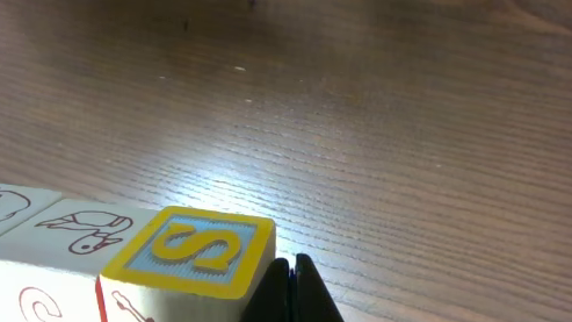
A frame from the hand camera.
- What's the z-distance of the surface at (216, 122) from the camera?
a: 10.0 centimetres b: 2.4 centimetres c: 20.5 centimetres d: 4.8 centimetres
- c
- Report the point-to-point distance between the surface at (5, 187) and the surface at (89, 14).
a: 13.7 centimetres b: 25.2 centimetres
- a
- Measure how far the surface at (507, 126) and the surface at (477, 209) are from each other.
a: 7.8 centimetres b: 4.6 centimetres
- b
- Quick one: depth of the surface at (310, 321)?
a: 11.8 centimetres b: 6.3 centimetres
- b
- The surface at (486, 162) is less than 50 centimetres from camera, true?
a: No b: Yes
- b
